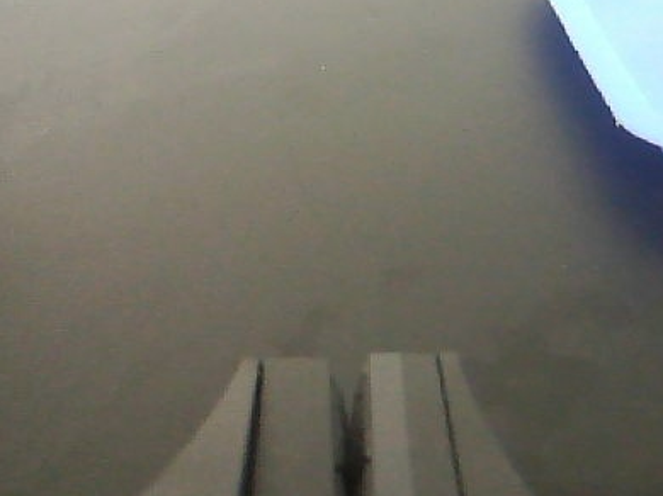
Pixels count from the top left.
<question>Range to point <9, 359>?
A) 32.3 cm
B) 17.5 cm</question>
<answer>A) 32.3 cm</answer>
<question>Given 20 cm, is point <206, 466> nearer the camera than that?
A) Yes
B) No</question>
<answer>A) Yes</answer>
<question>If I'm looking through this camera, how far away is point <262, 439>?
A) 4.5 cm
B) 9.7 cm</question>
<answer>B) 9.7 cm</answer>
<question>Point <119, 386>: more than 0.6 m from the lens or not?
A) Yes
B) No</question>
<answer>B) No</answer>
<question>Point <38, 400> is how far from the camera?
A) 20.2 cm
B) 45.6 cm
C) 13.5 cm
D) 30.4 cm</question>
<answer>D) 30.4 cm</answer>
